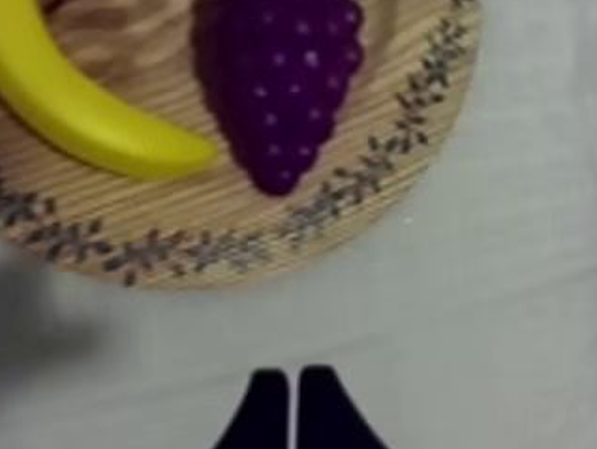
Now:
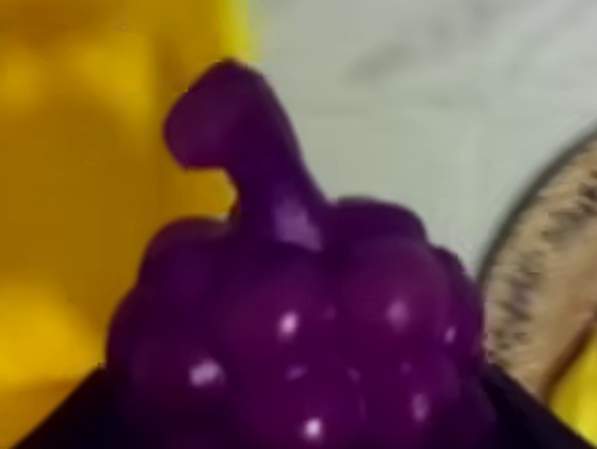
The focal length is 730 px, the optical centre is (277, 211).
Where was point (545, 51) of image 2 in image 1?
out of view
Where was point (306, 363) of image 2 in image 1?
moved
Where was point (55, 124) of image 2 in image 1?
out of view
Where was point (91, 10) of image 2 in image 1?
out of view
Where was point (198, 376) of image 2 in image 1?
out of view
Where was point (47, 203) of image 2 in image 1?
out of view
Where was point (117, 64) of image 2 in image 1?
out of view
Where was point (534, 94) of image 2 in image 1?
out of view
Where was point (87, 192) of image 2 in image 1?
out of view
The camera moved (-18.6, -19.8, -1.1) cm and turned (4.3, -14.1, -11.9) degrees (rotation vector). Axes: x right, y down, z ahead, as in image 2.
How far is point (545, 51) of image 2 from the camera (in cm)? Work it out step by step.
Match in image 1: out of view, so can't triangulate
Depth by eye ≈ 36.7 cm
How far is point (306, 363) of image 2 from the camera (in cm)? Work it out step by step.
Match in image 1: it moved, so can't triangulate
Depth by eye ≈ 10.1 cm
